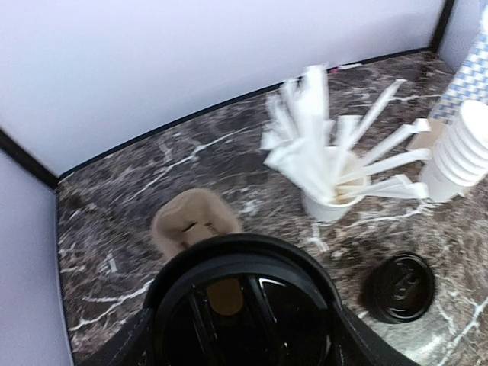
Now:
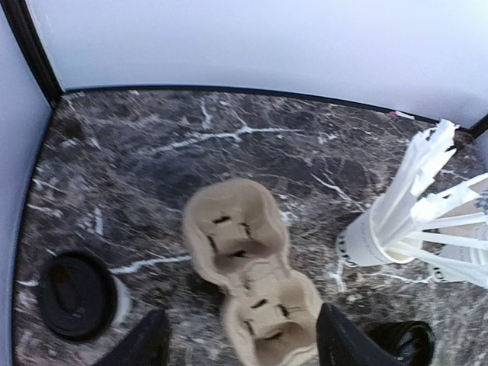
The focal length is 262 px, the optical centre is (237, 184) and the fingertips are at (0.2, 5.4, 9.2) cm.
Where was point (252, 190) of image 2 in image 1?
[196, 195]
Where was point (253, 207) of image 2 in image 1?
[205, 208]
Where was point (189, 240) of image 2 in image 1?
[162, 251]
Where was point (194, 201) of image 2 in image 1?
[156, 221]
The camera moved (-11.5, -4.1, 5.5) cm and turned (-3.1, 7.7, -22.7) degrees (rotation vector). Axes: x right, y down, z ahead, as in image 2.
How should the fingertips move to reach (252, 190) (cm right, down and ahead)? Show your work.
Match in image 1: (196, 195)
Lens distortion: small
Corrected for the turn = (196, 195) rotated by (3.1, -7.7, 22.7) degrees = (161, 157)
Disparity in x = 161 - 252 = -91 px
Pixels from centre = 161 - 237 = -76 px
Depth = (focal length · move right - pixels from centre · move ahead) / disparity = (262 · (-11.5) - (-76) · 5.5) / (-91) = (-3013 - (-418)) / (-91) = -2595 / (-91) = 28.5 cm
Right of the camera = (x - centre x) · depth / focal length = (252 - 237) · 28.5 / 262 = 1.6 cm
Down from the camera = (y - centre y) · depth / focal length = (190 - 184) · 28.5 / 262 = 0.7 cm
From the fingertips = (right, down, depth) - fingertips = (1.6, 0.7, 28.5) - (0.2, 5.4, 9.2) = (1.4, -4.7, 19.3) cm
Would closing now pinch that exact spot? no
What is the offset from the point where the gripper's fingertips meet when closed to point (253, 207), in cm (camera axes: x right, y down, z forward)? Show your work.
Match in image 1: (205, 208)
Lens distortion: small
Corrected for the turn = (205, 208) rotated by (3.1, -7.7, 22.7) degrees = (165, 173)
Disparity in x = 165 - 253 = -88 px
Pixels from centre = 165 - 237 = -72 px
Depth = (focal length · move right - pixels from centre · move ahead) / disparity = (262 · (-11.5) - (-72) · 5.5) / (-88) = (-3013 - (-396)) / (-88) = -2617 / (-88) = 29.7 cm
Right of the camera = (x - centre x) · depth / focal length = (253 - 237) · 29.7 / 262 = 1.8 cm
Down from the camera = (y - centre y) · depth / focal length = (207 - 184) · 29.7 / 262 = 2.6 cm
From the fingertips = (right, down, depth) - fingertips = (1.8, 2.6, 29.7) - (0.2, 5.4, 9.2) = (1.6, -2.8, 20.5) cm
Would closing now pinch that exact spot? no
